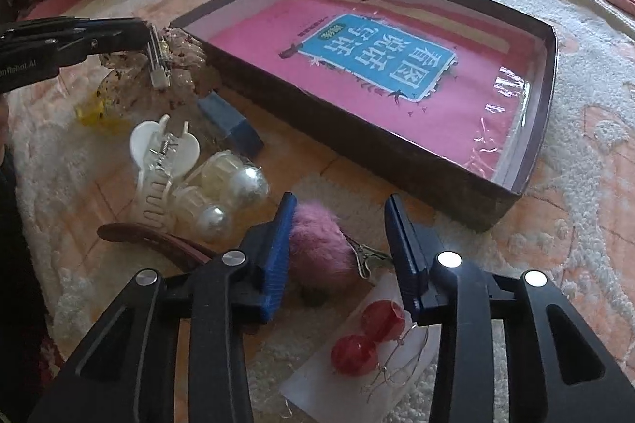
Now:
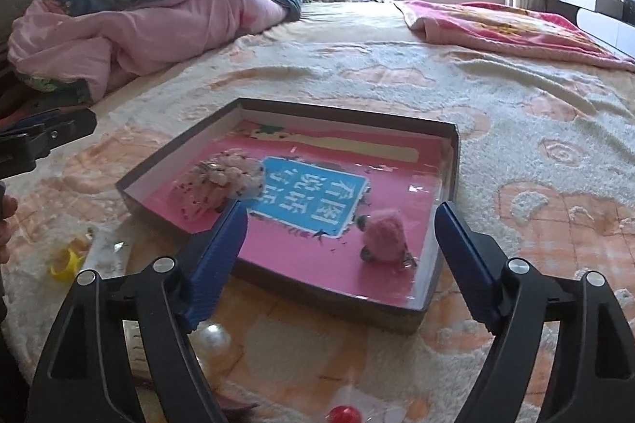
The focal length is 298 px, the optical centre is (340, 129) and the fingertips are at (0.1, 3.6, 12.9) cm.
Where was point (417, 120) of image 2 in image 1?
[513, 11]
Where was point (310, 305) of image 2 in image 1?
[375, 171]
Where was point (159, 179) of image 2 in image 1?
[222, 24]
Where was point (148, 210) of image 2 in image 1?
[207, 44]
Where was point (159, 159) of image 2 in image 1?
[224, 3]
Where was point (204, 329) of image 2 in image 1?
[240, 171]
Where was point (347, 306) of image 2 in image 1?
[424, 175]
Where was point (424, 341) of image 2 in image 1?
[495, 243]
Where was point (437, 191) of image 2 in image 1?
[526, 86]
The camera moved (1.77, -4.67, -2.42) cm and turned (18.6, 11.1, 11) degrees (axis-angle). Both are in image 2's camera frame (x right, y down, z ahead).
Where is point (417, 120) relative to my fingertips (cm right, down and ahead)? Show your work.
In image 1: (513, 11)
Lens distortion: too large to triangulate
Depth by eye: about 32.8 cm
Right of the camera: about 8.7 cm
Down from the camera: about -1.0 cm
Offset = (right, down, depth) - fingertips = (8.7, -1.0, 32.8) - (0.1, 3.6, 12.9) = (8.6, -4.6, 19.9) cm
If I closed now, would that point be between the fingertips? no
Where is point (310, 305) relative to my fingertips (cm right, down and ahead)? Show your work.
In image 1: (375, 171)
Lens distortion: too large to triangulate
Depth by eye: about 17.0 cm
Right of the camera: about -2.0 cm
Down from the camera: about 11.6 cm
Offset = (right, down, depth) - fingertips = (-2.0, 11.6, 17.0) - (0.1, 3.6, 12.9) = (-2.1, 8.0, 4.1) cm
If I closed now, would that point be between the fingertips? no
